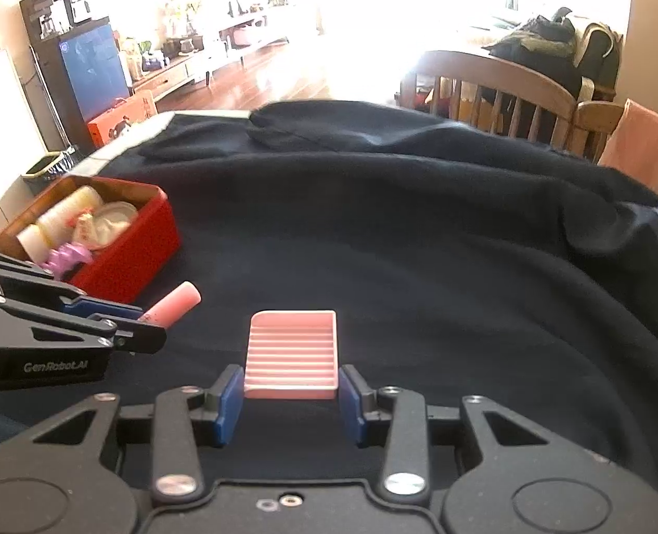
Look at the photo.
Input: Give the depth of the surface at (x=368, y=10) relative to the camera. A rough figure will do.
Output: Close to 151 inches.
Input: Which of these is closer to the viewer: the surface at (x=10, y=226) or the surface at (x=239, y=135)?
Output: The surface at (x=10, y=226) is closer.
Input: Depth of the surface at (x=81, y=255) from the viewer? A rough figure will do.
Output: The depth is 12 inches.
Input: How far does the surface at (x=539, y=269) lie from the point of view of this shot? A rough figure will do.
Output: Estimated at 12 inches.
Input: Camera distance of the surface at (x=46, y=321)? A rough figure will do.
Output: 5 inches.
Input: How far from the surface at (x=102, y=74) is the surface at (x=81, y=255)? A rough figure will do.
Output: Close to 89 inches.
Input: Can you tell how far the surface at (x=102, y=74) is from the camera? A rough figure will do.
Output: I'd say 73 inches.
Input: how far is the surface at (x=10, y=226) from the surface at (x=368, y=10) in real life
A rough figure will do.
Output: roughly 184 inches
